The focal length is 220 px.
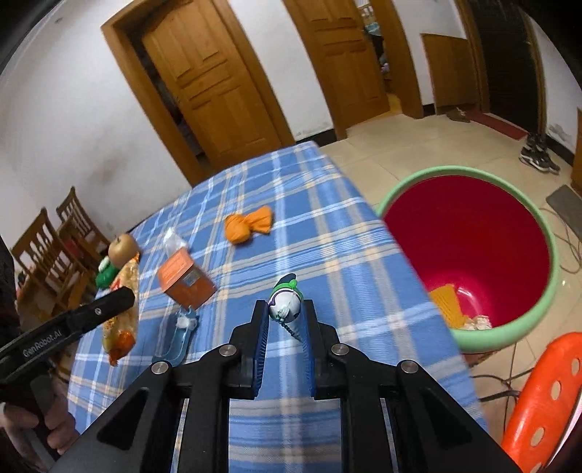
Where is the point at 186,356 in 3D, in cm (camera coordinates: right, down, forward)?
(-9.7, 10.5, 18.7)

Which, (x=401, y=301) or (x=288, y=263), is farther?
(x=288, y=263)

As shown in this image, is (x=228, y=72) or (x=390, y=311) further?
(x=228, y=72)

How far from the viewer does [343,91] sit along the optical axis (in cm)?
169.0

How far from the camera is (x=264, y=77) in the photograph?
133.0cm

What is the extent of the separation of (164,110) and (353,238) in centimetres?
202.5

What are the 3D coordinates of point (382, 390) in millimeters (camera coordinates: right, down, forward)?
(33, 48, 60)

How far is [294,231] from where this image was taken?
0.26 m

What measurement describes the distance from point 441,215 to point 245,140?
200.7 cm

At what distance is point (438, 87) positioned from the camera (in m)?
1.38

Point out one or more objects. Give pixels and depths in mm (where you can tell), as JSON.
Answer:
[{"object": "clear wrapper", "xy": [173, 241]}, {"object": "red bin", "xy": [469, 255], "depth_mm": 300}, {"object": "orange box", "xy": [186, 284], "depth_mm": 209}]

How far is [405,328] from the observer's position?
13.7 cm

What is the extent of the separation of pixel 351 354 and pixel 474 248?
365mm

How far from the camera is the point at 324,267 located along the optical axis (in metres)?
0.20

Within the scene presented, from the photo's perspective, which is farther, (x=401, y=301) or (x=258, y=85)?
(x=258, y=85)

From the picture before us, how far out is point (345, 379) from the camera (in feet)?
0.21

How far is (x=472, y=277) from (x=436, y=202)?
0.632 feet

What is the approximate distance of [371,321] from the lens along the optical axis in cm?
15.2
